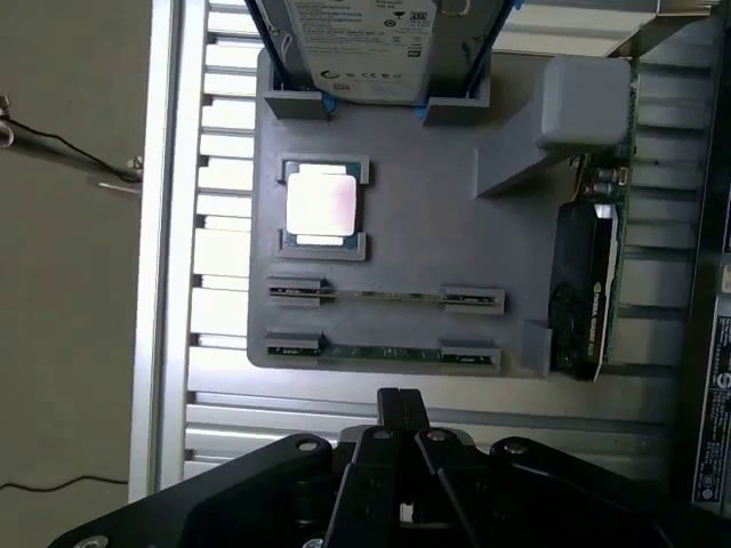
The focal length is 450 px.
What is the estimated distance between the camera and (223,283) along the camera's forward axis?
0.304m

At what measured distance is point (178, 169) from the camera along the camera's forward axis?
0.300 metres

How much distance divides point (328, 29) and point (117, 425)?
1.246 meters

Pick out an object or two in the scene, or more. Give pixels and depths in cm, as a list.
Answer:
- hard drive (360,34): 20.0 cm
- grey fixture tray (457,228): 29.0 cm
- tall green expansion card (588,287): 21.9 cm
- silver CPU (322,204): 27.6 cm

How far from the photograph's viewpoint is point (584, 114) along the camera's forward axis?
15.0cm

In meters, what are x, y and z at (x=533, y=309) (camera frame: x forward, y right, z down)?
(0.290, 0.110, 0.020)

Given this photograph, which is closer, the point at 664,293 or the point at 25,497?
the point at 664,293

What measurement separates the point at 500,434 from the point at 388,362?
9.7 cm

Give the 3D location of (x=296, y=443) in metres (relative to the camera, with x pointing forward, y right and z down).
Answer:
(0.103, -0.016, 0.038)

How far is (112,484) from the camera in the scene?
1.165 m

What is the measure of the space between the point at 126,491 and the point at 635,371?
1277 mm

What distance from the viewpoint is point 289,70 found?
0.241m

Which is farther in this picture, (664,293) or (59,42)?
(59,42)

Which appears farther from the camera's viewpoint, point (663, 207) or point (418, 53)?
point (663, 207)

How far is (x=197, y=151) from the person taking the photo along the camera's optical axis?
29.9 cm

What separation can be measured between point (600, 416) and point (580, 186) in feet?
0.526

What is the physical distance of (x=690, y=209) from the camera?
0.295 metres

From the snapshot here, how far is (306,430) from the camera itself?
0.303 m
